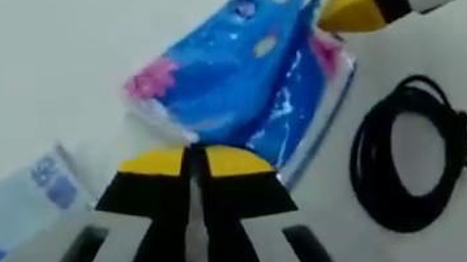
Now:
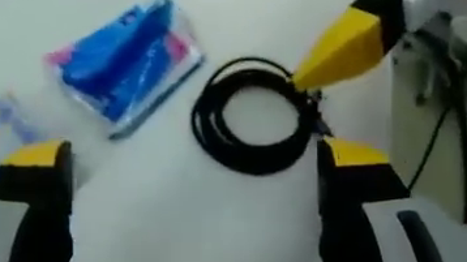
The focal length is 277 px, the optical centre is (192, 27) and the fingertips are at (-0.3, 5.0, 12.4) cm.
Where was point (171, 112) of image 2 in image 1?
[329, 157]
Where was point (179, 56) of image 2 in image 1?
[331, 69]
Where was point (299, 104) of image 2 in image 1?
[444, 130]
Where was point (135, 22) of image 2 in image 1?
[263, 16]
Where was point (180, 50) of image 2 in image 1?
[329, 58]
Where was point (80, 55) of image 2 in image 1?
[187, 77]
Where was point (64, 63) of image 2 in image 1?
[162, 93]
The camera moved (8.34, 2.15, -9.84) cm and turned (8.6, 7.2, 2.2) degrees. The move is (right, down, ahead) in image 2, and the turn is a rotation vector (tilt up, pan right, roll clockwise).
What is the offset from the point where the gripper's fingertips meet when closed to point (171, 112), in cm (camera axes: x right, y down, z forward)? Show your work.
Match in image 1: (329, 157)
Lens distortion: too large to triangulate
Estimated depth ≈ 22.7 cm
Right of the camera ≈ -1.8 cm
Down from the camera ≈ 7.2 cm
Offset = (right, down, depth) − fingertips = (-1.8, 7.2, 22.7) − (-0.3, 5.0, 12.4) = (-1.5, 2.2, 10.3) cm
Between the fingers? no
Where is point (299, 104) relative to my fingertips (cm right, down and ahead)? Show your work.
Match in image 1: (444, 130)
Lens distortion: too large to triangulate
Estimated depth ≈ 23.6 cm
Right of the camera ≈ 9.9 cm
Down from the camera ≈ 7.2 cm
Offset = (right, down, depth) − fingertips = (9.9, 7.2, 23.6) − (-0.3, 5.0, 12.4) = (10.2, 2.2, 11.2) cm
Between the fingers? no
